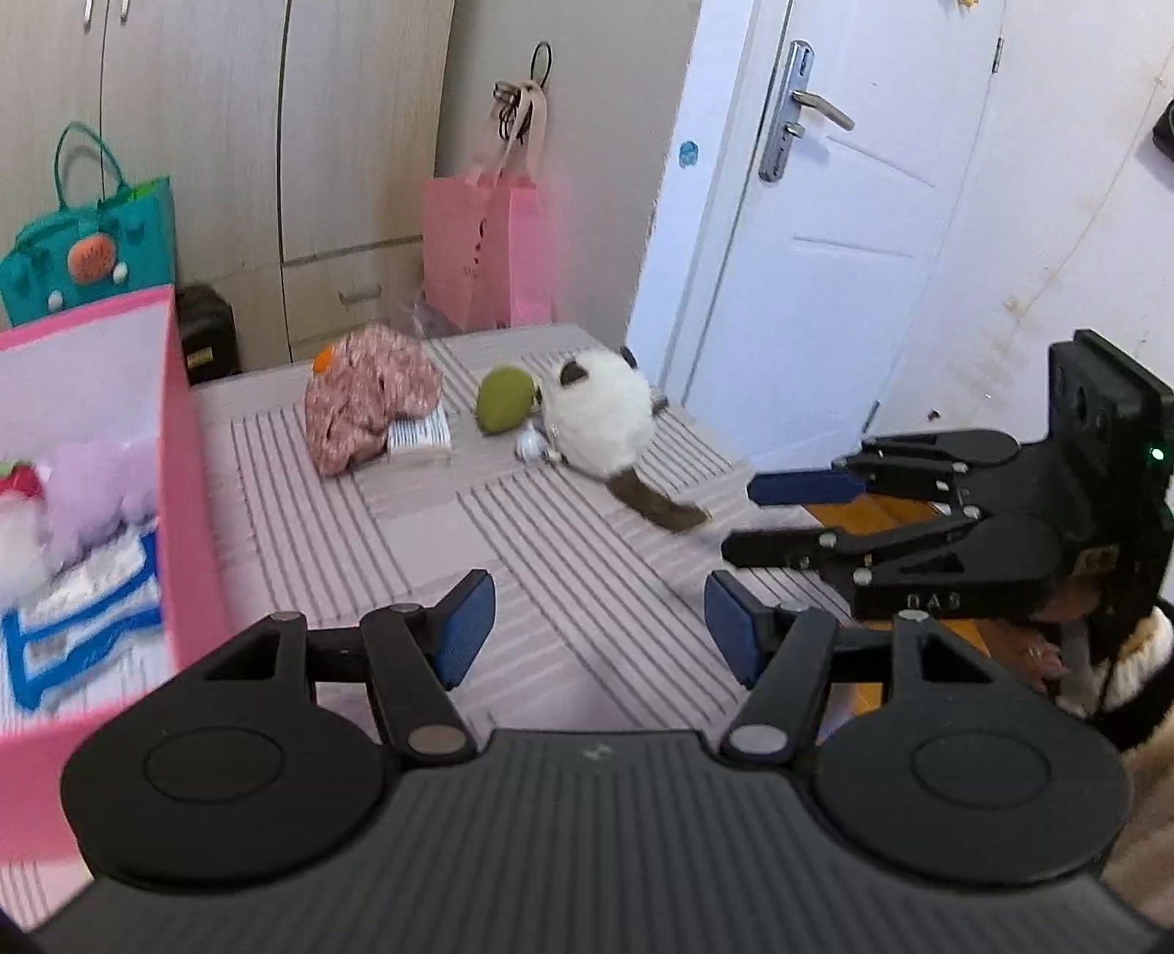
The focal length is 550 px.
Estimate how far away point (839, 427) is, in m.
1.331
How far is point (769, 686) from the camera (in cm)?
7.2
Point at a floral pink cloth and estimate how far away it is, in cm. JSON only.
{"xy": [376, 379], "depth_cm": 32.0}
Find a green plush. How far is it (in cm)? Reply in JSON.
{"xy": [507, 392], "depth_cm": 37.7}
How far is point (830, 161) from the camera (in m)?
0.737
